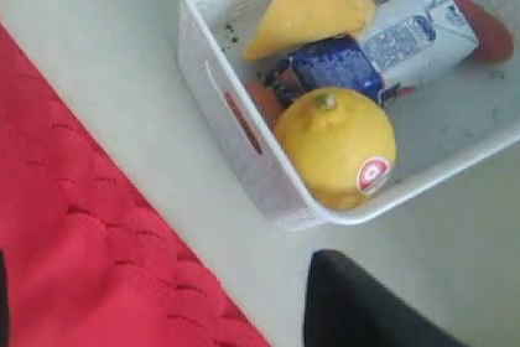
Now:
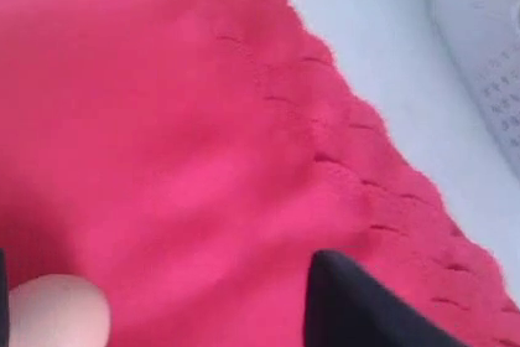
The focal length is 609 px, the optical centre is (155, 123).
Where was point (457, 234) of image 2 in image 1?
[183, 258]
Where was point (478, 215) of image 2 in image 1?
[217, 236]
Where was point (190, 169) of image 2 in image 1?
out of view
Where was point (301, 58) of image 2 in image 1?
[50, 126]
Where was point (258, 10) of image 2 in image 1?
[13, 87]
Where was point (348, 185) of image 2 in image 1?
[95, 230]
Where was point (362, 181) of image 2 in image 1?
[106, 225]
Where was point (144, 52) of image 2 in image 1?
out of view
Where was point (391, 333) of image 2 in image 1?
on the gripper
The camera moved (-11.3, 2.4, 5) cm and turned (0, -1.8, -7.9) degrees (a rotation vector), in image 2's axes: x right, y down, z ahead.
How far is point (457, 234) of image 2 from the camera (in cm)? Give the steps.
Same point in image 1: (183, 258)
Lens distortion: small
Without the rotation = (183, 258) rotated by (0, 1.8, 7.9) degrees = (183, 262)
Disparity in x = 183 − 457 = -274 px
Pixels from centre = 183 − 155 = 28 px
Depth = (focal length × move right − pixels from centre × move ahead) / disparity = (609 × (-11.3) − 28 × 5) / (-274) = (-6881.7 − 140) / (-274) = -7021.7 / (-274) = 25.6 cm
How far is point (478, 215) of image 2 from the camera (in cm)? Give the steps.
Same point in image 1: (217, 236)
Lens distortion: small
Without the rotation = (217, 236) rotated by (0, 1.8, 7.9) degrees = (220, 245)
Disparity in x = 220 − 478 = -258 px
Pixels from centre = 220 − 155 = 65 px
Depth = (focal length × move right − pixels from centre × move ahead) / disparity = (609 × (-11.3) − 65 × 5) / (-258) = (-6881.7 − 325) / (-258) = -7206.7 / (-258) = 27.9 cm
